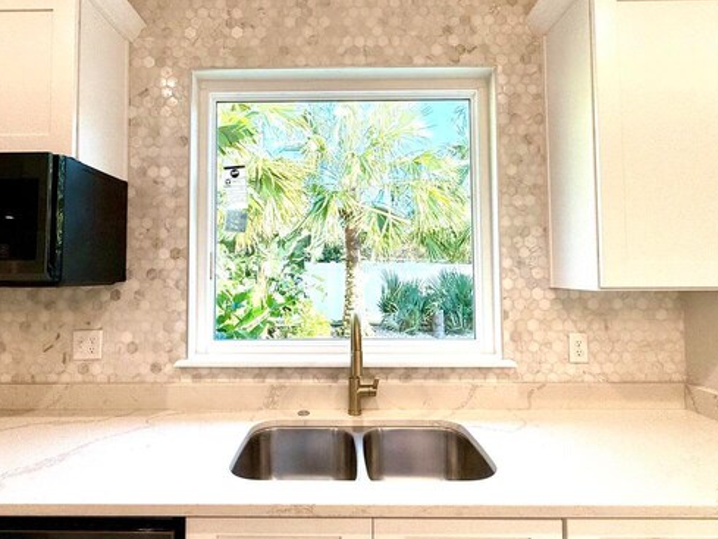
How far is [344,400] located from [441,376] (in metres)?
0.36

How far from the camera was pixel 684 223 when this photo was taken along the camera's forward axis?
53.1 inches

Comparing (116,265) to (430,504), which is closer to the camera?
(430,504)

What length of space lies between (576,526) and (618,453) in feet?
1.17

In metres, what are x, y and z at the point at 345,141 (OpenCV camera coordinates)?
(-0.06, -0.51, 1.84)

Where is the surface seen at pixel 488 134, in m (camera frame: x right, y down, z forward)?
(0.50, -0.53, 1.81)

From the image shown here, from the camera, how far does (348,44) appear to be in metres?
1.70

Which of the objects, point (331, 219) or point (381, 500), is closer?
point (381, 500)

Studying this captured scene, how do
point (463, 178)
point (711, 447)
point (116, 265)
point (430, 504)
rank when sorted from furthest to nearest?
point (463, 178)
point (116, 265)
point (711, 447)
point (430, 504)

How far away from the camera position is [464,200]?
185 cm

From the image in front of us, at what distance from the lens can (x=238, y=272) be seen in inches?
71.5

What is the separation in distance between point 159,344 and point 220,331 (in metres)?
0.24

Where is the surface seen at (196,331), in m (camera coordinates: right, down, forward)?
(-0.62, 0.23, 1.73)

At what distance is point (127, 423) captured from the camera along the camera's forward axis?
4.90 ft

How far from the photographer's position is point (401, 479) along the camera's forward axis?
5.06 feet

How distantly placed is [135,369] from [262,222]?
27.9 inches

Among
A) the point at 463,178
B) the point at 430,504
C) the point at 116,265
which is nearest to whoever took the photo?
the point at 430,504

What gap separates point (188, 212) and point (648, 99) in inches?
59.6

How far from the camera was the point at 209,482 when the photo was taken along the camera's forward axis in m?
1.07

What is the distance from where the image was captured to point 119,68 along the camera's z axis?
161 cm

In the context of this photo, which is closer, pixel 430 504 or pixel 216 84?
pixel 430 504

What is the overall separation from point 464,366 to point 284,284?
29.3 inches

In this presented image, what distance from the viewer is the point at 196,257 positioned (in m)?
1.74
